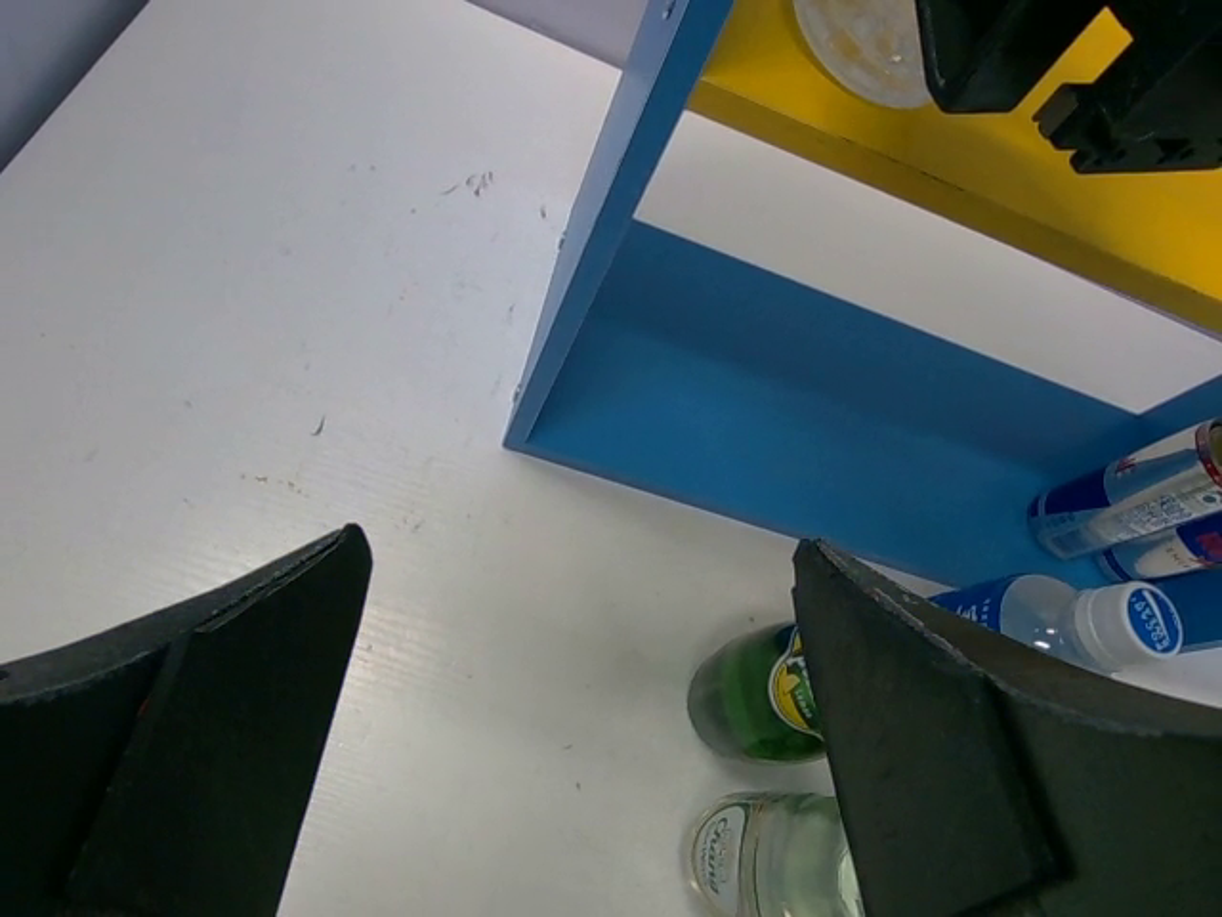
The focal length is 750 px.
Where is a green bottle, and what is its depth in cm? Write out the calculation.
Pixel: (753, 711)
Endpoints: (737, 640), (763, 761)
Size in pixels = sqrt((763 - 737)^2 + (761 - 640)^2) = 124 px
Real size ≈ 5.9 cm
Distance = focal length * real size / size in pixels = 750 * 5.9 / 124 = 35.7 cm
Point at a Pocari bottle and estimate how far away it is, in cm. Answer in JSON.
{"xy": [1110, 629], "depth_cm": 27.6}
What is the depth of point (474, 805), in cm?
37.2
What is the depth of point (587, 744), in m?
0.400
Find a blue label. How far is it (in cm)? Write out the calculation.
Pixel: (1152, 612)
Endpoints: (1155, 591), (1155, 650)
Size in pixels = 650 - 591 = 59 px
Real size ≈ 2.3 cm
Distance = focal length * real size / size in pixels = 750 * 2.3 / 59 = 29.2 cm
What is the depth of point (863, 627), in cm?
10.9
